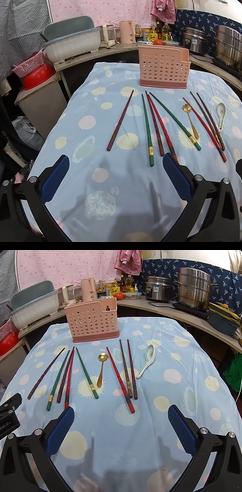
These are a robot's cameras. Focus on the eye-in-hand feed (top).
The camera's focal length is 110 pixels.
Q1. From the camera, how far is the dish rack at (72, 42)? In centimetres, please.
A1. 55.9 cm

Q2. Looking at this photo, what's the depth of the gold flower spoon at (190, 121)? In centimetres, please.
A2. 26.4 cm

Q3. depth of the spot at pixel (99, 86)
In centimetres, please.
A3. 41.7 cm

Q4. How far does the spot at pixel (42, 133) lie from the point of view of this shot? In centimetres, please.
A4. 75.2 cm

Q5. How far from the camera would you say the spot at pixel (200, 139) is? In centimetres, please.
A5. 22.1 cm

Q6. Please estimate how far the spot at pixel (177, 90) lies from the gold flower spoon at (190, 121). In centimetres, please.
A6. 14.9 cm

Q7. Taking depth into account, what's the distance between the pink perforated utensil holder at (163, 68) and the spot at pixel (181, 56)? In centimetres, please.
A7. 10.6 cm

